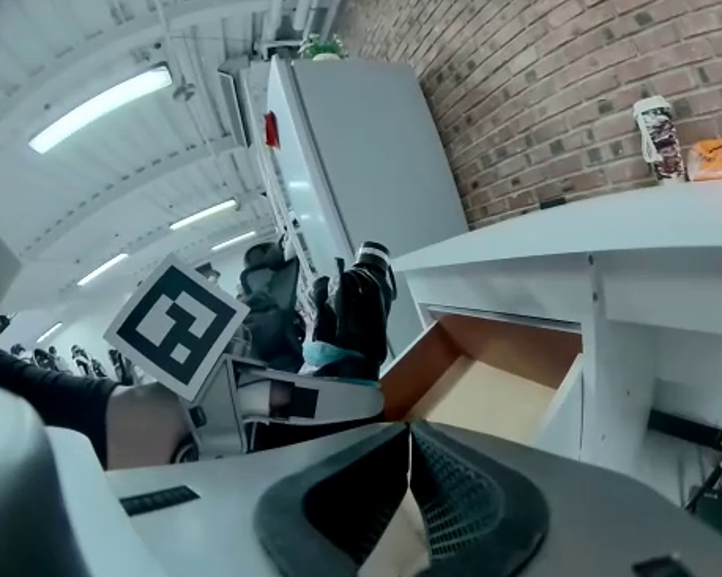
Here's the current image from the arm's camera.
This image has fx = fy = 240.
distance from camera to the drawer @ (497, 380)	32.2 centimeters.
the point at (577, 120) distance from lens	38.5 centimeters.
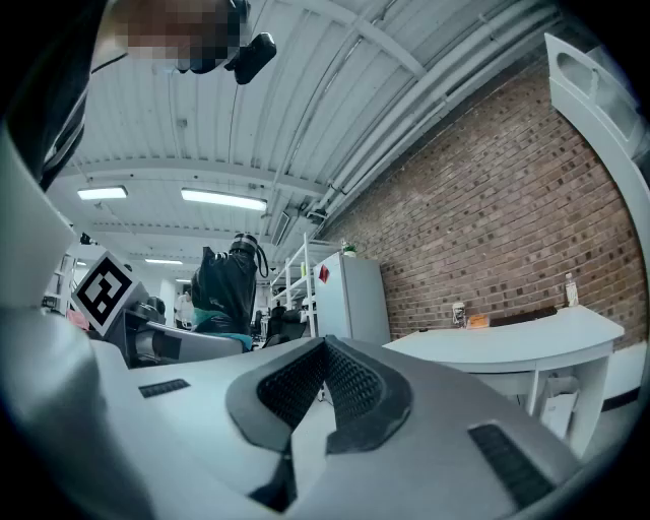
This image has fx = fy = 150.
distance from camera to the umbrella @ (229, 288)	14.8 centimeters.
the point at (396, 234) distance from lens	145.1 centimeters.
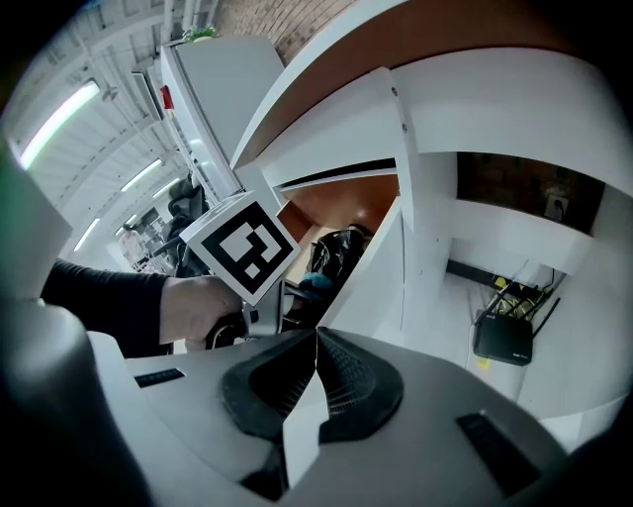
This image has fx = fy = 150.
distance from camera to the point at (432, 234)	20.0 centimeters.
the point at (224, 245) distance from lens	9.4 centimeters.
